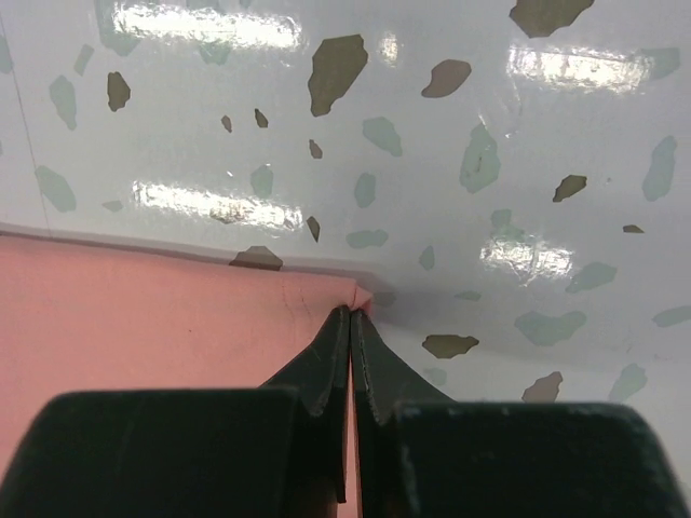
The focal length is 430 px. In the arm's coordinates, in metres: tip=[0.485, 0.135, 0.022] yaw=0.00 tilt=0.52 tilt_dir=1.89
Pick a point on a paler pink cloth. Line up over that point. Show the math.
Paler pink cloth: pixel (94, 317)
Going straight down, the gripper lands at: (353, 308)
Error right in the image ≈ -0.112 m
Error up in the image ≈ -0.014 m
Image right, in the arm's axes = (cos(yaw), sin(yaw)) = (cos(0.00), sin(0.00)) = (1.000, 0.000)
Image up, in the arm's axes = (-sin(yaw), cos(yaw)) = (0.000, 1.000)
Move = error right × image right + error up × image up = -0.112 × (1.000, 0.000) + (-0.014) × (0.000, 1.000) = (-0.112, -0.014) m
New position = tip + move = (0.485, 0.135) + (-0.112, -0.014) = (0.373, 0.121) m
Length of the move = √((-0.112)² + (-0.014)²) = 0.113 m
Already lined up (within 0.02 m)? 0.113 ≥ 0.02, so no
